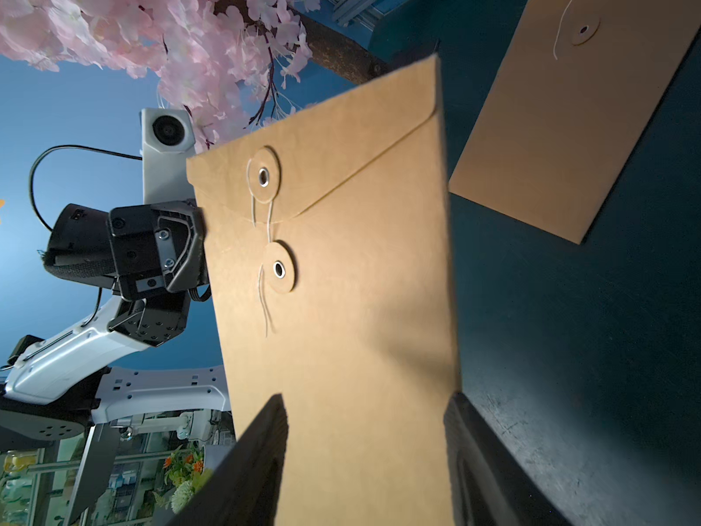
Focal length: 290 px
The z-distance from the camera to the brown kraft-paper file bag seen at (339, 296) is 5 inches.
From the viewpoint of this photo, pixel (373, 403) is 5 inches away.
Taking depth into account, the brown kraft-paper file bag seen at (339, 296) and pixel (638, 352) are 9 inches apart.
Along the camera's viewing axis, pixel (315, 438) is 6 inches out.
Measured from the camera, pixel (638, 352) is 8 inches away.
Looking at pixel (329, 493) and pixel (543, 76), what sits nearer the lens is pixel (329, 493).
